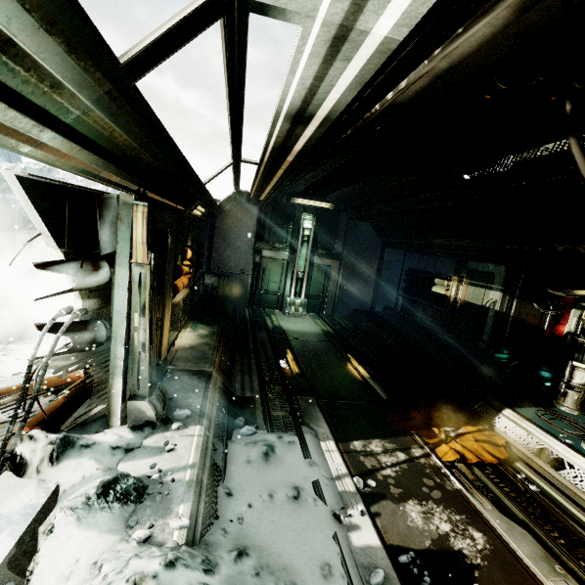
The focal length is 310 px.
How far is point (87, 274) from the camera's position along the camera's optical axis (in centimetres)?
331

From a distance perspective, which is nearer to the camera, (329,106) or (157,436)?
(329,106)

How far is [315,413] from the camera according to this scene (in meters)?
5.46

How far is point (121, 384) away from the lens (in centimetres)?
355

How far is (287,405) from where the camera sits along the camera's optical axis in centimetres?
562

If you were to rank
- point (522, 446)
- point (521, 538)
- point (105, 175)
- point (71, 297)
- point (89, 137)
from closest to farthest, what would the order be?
1. point (89, 137)
2. point (105, 175)
3. point (521, 538)
4. point (522, 446)
5. point (71, 297)

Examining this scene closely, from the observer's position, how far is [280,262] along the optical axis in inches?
496

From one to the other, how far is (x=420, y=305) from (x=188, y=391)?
31.8 ft

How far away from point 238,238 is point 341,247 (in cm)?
422

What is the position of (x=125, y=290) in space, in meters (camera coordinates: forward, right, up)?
(3.37, -1.82, 0.03)

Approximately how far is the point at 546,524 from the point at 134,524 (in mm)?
4593

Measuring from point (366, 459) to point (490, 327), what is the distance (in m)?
6.18

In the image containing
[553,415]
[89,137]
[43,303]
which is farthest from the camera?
[43,303]

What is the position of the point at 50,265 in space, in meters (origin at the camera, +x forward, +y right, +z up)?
(3.07, -2.41, 0.27)

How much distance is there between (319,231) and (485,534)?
10.5 m

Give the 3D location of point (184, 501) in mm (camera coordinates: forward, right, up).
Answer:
(2861, -991, -1909)

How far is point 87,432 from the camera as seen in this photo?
11.6 feet

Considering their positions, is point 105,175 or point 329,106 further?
point 329,106

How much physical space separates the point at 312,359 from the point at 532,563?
530 centimetres

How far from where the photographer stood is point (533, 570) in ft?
10.5

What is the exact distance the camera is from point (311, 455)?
440 centimetres

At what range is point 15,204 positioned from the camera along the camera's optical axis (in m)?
14.1

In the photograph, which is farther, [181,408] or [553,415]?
[553,415]
